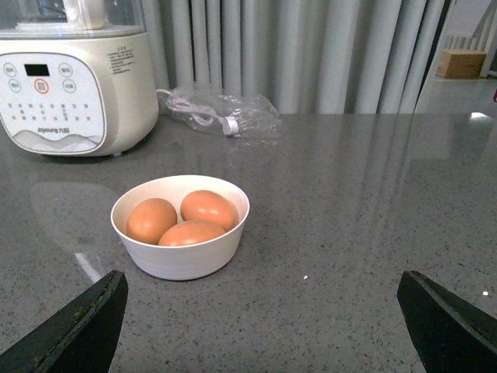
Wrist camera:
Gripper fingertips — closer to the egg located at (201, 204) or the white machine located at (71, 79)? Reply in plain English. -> Of the egg located at (201, 204) and the white machine located at (71, 79), the one the claw is nearest to is the egg.
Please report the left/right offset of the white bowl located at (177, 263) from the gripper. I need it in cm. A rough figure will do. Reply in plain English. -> The off-center distance of the white bowl located at (177, 263) from the gripper centerline is 5 centimeters to the left.
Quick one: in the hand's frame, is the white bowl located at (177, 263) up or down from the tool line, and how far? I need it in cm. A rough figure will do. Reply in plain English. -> For the arm to point straight at the white bowl located at (177, 263), its up/down shift in the gripper's own frame is 9 centimeters down.
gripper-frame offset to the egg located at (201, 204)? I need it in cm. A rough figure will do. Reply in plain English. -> In gripper coordinates, the offset from the fingertips to the egg located at (201, 204) is 3 centimeters to the left, 8 centimeters down and 18 centimeters forward.
